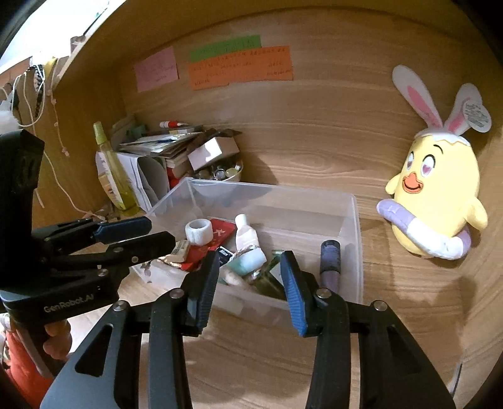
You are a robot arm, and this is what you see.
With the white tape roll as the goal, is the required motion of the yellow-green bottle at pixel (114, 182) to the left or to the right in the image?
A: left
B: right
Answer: B
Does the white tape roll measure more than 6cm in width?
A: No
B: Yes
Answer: A
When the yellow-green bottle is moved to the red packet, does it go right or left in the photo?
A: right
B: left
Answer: A
